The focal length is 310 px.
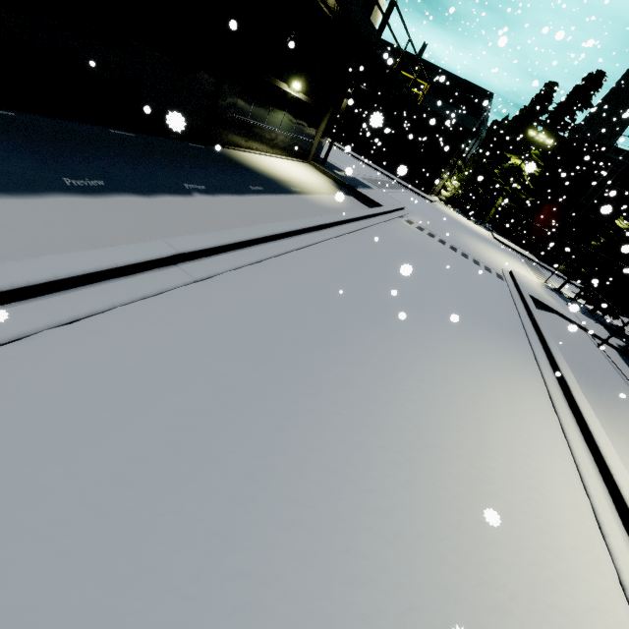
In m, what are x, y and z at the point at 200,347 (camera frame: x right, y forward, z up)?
(-1.33, 3.69, -0.39)

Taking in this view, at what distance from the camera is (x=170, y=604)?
1947 mm

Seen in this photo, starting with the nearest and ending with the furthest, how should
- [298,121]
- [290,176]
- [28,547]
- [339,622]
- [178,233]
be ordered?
[28,547], [339,622], [178,233], [290,176], [298,121]

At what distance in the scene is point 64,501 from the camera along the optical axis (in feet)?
6.93

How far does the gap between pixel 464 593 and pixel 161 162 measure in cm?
924

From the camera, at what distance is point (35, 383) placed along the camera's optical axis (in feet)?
8.52

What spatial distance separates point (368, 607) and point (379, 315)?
4.74m

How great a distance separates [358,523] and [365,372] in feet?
7.06

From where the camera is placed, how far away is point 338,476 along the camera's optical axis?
3.16 metres

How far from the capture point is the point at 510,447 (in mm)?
4859

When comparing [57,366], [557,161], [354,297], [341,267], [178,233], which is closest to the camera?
[57,366]

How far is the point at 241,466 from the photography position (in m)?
2.80

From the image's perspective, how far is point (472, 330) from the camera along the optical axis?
825 cm

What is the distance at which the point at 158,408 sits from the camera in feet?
9.50

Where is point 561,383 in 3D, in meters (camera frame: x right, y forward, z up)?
(6.06, 7.71, -1.70)

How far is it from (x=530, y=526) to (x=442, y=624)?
1.99 metres

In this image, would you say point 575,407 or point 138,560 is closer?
point 138,560

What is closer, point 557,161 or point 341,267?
point 341,267

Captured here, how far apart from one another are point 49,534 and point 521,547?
4362 millimetres

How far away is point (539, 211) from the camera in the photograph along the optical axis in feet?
121

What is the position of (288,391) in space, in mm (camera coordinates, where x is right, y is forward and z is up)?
(-311, 3754, -921)

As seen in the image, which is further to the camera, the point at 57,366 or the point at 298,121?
the point at 298,121

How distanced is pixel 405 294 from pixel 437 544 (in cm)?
594
